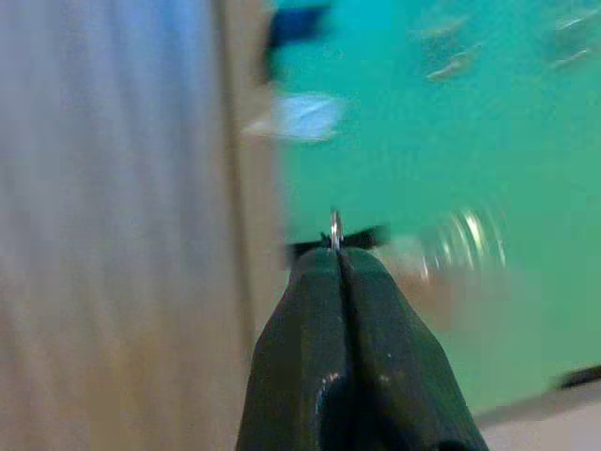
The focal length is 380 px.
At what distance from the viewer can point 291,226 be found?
239 mm

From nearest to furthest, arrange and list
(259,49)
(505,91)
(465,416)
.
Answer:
(465,416), (259,49), (505,91)

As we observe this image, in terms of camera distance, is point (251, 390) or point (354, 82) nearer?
point (251, 390)

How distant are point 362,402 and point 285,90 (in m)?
0.19

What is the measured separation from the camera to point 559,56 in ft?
0.91

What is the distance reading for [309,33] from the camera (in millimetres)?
214

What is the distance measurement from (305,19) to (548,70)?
0.619 feet

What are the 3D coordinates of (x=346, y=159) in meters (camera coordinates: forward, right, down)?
(0.240, 0.027, -0.041)

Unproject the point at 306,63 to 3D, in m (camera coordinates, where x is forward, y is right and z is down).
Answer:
(0.218, 0.002, -0.092)

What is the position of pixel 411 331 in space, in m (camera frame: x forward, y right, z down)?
(0.064, 0.018, 0.018)

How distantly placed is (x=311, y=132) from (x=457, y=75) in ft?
0.36

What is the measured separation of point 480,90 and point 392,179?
0.09 m

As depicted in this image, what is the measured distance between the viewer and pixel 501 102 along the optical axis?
0.27 meters

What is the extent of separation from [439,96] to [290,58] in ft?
0.35

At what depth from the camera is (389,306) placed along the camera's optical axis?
0.07 m

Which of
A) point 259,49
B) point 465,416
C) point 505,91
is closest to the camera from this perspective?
point 465,416

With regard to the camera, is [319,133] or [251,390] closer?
[251,390]

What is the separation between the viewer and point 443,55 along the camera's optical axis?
0.805 feet

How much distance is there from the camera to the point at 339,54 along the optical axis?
8.78 inches

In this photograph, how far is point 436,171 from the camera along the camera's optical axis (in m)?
0.27

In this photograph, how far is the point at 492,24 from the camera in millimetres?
252

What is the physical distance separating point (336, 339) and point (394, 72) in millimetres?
215

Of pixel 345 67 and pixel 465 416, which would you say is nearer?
pixel 465 416
